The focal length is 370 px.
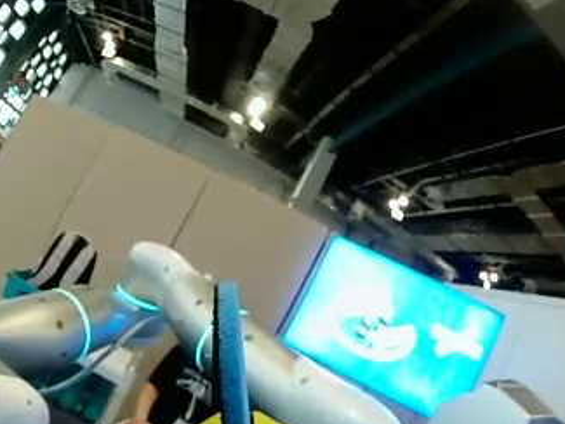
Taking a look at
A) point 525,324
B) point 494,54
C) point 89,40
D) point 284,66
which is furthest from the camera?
point 89,40

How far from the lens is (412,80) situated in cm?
504.9

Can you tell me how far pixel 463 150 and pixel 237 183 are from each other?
4.873m

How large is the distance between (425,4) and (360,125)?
261.7 cm

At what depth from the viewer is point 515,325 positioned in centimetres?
255.4

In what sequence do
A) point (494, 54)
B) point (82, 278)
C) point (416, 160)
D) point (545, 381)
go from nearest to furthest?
point (82, 278) < point (545, 381) < point (494, 54) < point (416, 160)

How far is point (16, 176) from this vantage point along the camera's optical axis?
211.8cm

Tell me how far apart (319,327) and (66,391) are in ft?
4.440

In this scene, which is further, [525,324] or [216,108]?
[216,108]

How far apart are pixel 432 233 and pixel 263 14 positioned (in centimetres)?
540.4

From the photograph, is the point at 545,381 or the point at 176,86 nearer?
the point at 545,381

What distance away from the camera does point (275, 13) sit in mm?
4761

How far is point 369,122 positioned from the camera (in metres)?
6.035

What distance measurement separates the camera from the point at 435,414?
51.0 cm

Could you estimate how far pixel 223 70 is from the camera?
6908 mm

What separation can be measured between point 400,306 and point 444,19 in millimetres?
4148

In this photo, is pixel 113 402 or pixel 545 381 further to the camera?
pixel 545 381

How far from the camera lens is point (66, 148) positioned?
2203 mm

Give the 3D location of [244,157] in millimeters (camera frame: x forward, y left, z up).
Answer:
(8313, 850, 1258)

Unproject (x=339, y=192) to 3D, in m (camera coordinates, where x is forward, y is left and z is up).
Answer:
(8.220, -1.288, 0.465)

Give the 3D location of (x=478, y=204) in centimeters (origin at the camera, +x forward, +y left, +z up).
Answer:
(635.8, -376.4, 28.0)

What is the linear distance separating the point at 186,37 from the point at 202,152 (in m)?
2.811

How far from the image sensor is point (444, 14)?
4015 mm
